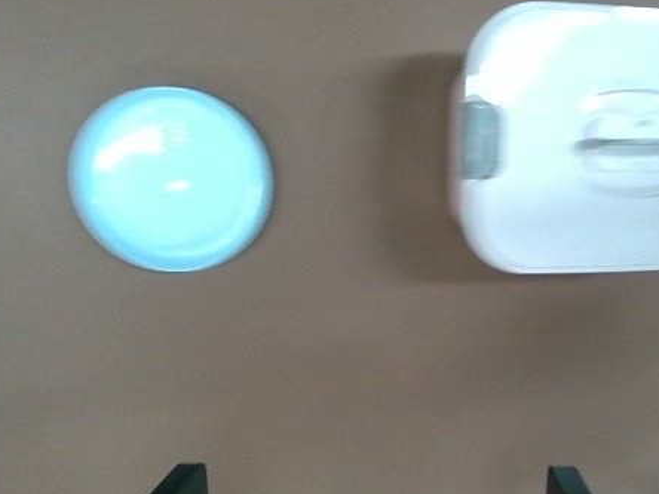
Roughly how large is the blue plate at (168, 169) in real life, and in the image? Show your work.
Actual size ~ 19.5 cm
Edge pixels: (70, 179), (272, 179)
Apparent size = 272 - 70 = 202 px
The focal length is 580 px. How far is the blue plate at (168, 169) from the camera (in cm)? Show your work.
Distance from the camera = focal length * actual size / apparent size = 580 * 19.5 / 202 = 56.0 cm
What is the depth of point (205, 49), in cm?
57.8
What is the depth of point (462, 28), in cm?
62.6
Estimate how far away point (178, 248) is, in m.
0.60
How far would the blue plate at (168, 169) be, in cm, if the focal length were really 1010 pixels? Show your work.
Distance from the camera = focal length * actual size / apparent size = 1010 * 19.5 / 202 = 97.5 cm
